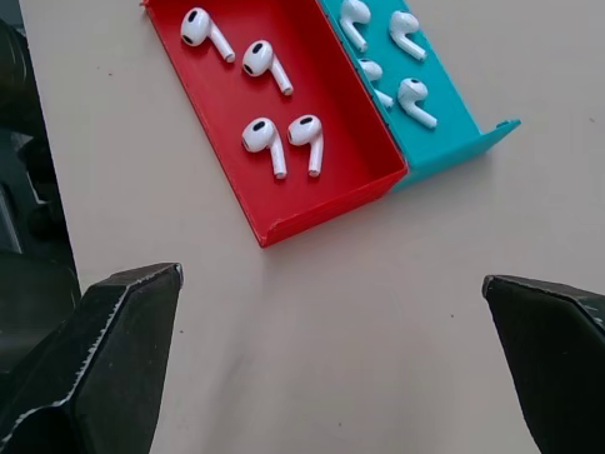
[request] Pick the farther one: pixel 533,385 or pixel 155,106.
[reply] pixel 155,106
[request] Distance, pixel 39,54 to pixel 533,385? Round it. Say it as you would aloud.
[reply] twenty-six centimetres
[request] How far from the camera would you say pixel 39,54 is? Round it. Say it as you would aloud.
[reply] twenty-five centimetres
